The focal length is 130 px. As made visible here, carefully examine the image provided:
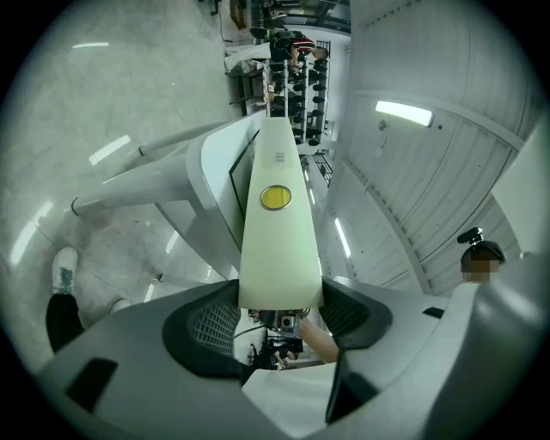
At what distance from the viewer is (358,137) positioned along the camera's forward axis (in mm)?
2738

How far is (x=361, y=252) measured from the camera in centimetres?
276.0

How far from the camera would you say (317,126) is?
2634 mm

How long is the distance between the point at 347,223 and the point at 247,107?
388.5 centimetres

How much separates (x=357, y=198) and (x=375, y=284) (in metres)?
2.082

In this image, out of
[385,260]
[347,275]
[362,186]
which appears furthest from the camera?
[347,275]

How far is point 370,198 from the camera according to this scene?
2.371 meters

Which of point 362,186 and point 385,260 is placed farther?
point 362,186

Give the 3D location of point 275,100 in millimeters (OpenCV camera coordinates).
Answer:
(-25, -2418, 2160)

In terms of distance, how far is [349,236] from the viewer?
336.2 cm

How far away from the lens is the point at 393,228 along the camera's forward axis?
6.064 feet

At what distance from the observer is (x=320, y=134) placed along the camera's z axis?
269.4 cm

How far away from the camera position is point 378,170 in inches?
86.39

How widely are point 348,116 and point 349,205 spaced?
8.226 ft

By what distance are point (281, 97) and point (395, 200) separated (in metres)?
2.948

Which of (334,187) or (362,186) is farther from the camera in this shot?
(334,187)

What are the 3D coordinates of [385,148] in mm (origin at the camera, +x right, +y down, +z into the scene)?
(2105, -1324, 1904)

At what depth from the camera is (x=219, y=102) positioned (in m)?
1.470

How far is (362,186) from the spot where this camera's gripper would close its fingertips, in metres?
3.293

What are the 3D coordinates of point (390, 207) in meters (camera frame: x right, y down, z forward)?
(2.073, -0.162, 1.918)

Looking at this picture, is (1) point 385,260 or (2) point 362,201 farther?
(2) point 362,201

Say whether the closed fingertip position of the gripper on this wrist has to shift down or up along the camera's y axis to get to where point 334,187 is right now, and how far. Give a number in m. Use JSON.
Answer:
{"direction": "up", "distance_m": 1.052}

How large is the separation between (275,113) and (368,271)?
13.762 feet

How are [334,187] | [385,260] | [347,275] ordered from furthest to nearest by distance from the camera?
[334,187] → [347,275] → [385,260]

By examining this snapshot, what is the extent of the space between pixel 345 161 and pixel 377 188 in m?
1.622

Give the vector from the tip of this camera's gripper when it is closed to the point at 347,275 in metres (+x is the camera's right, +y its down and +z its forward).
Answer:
(2.022, 1.639, 3.153)
